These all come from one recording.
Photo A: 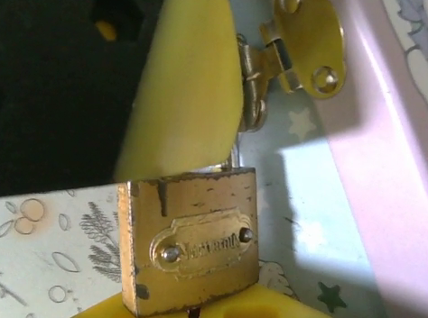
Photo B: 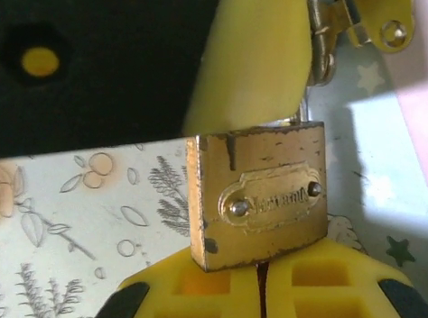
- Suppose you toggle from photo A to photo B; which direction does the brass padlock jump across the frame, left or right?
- Right.
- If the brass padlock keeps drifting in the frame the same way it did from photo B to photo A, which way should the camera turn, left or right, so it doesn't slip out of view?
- Left.
